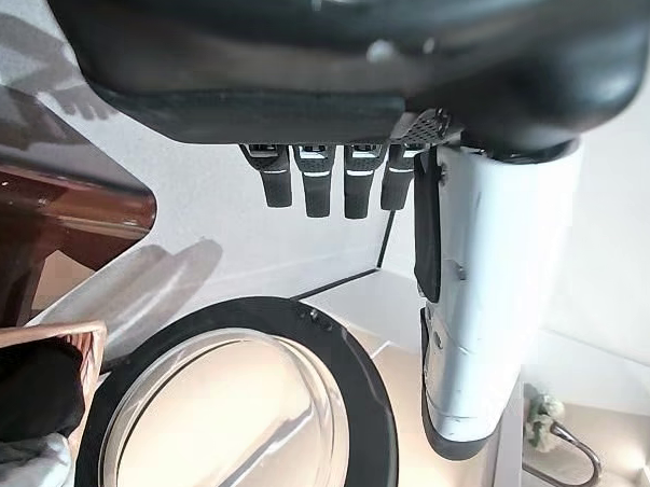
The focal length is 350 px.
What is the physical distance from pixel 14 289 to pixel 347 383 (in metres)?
0.377

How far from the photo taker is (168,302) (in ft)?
2.660

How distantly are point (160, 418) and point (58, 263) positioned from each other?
0.917 feet

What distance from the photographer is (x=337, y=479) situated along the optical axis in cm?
37.7

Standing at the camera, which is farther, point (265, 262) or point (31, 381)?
point (265, 262)

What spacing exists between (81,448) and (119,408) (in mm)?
48

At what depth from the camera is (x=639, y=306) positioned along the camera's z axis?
3.512ft

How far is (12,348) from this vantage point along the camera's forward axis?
25.1cm

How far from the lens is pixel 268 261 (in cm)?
103.6

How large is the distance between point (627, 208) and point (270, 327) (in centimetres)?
112.2

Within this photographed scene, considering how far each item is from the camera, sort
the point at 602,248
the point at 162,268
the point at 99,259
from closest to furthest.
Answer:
the point at 99,259 < the point at 162,268 < the point at 602,248

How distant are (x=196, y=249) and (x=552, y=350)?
1.270 meters

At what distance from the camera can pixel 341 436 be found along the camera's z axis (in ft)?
1.314

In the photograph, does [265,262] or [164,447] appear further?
[265,262]

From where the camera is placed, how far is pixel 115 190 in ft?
1.044

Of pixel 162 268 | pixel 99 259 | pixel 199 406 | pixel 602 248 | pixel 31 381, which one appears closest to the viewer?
pixel 31 381

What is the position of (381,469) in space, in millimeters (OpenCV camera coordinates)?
(61, 247, 377)

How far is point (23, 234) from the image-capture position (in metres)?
0.295

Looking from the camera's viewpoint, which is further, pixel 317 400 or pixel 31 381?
pixel 317 400

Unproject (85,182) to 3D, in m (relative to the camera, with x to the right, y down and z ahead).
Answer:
(-0.203, -0.052, 0.300)

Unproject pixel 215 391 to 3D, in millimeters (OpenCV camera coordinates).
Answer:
(-168, 227, 538)

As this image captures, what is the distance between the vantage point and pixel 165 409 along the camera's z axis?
512mm

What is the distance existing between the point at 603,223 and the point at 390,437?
1063 millimetres
